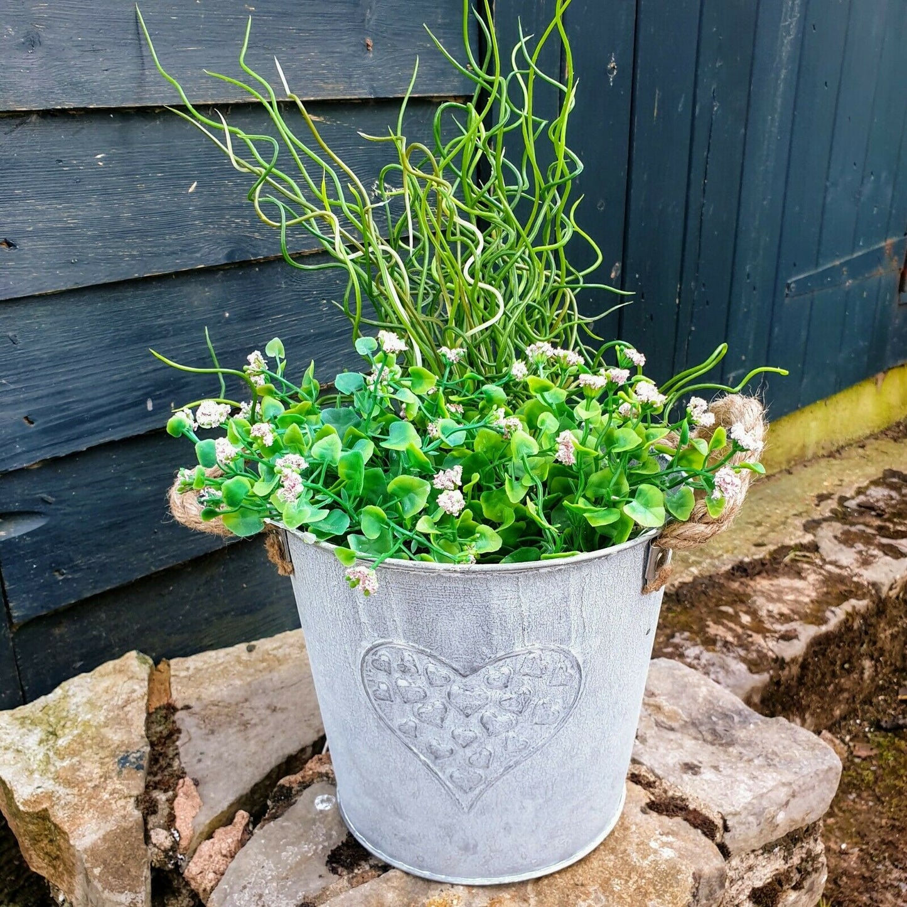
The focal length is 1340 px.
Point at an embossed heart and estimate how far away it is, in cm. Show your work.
Pixel: (472, 709)
Edges: (372, 705), (570, 713)
Span in pixels = √((570 − 372)² + (713 − 705)²) = 198 px
Real span ≈ 11.7 cm
Depth = focal length × real span / span in pixels = 1340 × 11.7 / 198 = 79.2 cm
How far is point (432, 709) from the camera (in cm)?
79.2
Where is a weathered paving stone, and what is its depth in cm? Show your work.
Pixel: (240, 727)
Edges: (186, 855), (280, 634)
Span in pixels = √((280 − 186)² + (855 − 634)²) = 240 px
Real span ≈ 18.7 cm
Depth = focal length × real span / span in pixels = 1340 × 18.7 / 240 = 104.4 cm
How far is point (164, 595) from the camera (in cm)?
117.3
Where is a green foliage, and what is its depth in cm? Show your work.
Pixel: (460, 460)
Edges: (197, 456), (754, 464)
Span in pixels = √((754 − 197)² + (464 − 456)²) = 557 px
Real span ≈ 32.4 cm
Depth = focal length × real span / span in pixels = 1340 × 32.4 / 557 = 77.9 cm
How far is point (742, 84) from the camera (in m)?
1.515
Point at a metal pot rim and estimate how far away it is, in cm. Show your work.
Pixel: (483, 568)
Edges: (268, 523), (652, 539)
Span in pixels = √((652 − 268)² + (539 − 523)²) = 384 px
Real span ≈ 21.3 cm
Depth = focal length × real span / span in pixels = 1340 × 21.3 / 384 = 74.3 cm
